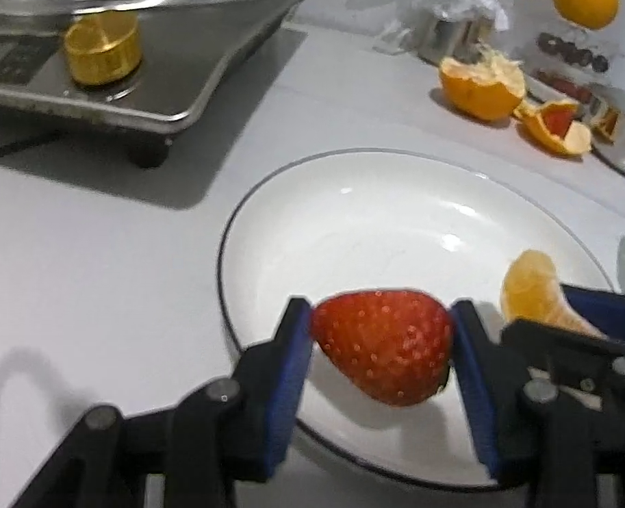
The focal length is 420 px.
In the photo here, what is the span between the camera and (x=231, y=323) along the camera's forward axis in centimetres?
13.0

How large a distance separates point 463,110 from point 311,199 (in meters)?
0.256

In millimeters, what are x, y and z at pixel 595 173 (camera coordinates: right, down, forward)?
(291, -78, 356)

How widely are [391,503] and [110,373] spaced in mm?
112

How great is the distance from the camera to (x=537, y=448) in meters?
0.063

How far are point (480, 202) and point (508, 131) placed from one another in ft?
0.703

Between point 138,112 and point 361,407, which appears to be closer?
point 361,407

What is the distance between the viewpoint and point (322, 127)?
1.032 ft

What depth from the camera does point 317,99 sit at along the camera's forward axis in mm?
354

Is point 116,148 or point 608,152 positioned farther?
point 608,152

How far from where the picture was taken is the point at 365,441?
13.1cm

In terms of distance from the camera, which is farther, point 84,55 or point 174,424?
point 84,55

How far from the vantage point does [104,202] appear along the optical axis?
21.3 centimetres

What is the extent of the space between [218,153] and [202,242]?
8.3cm

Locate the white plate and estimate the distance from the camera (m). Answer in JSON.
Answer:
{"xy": [381, 211], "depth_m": 0.224}

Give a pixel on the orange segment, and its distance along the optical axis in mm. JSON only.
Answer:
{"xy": [532, 289], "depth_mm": 139}

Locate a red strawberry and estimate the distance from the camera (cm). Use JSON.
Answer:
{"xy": [385, 348], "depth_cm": 10.1}

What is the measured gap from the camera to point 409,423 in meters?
0.141

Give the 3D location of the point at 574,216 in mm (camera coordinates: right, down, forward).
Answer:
(206, -26, 283)

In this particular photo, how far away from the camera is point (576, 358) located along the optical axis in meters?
0.110
